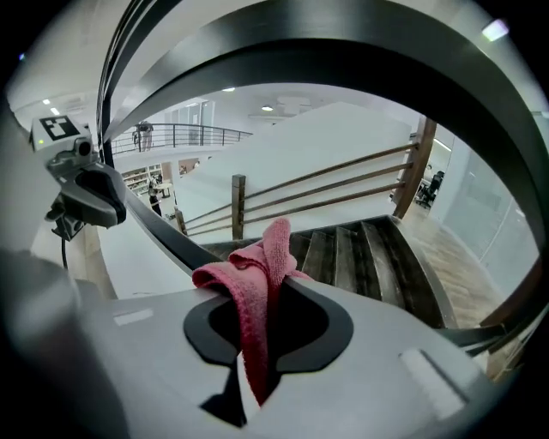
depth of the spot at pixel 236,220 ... 1.84 m
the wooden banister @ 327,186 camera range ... 1.21 m
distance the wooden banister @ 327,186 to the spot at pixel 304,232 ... 0.56 m
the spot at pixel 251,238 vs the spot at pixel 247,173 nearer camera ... the spot at pixel 247,173
